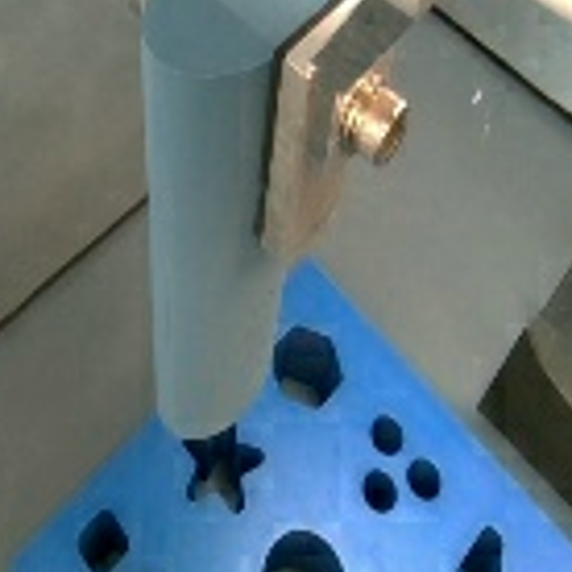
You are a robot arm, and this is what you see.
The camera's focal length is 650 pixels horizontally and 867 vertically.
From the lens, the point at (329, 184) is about 14.0 cm away.
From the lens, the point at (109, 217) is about 47.4 cm away.
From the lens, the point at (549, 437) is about 41.7 cm away.
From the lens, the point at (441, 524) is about 35.9 cm away.
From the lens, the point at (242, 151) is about 12.6 cm away.
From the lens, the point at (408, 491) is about 36.5 cm away.
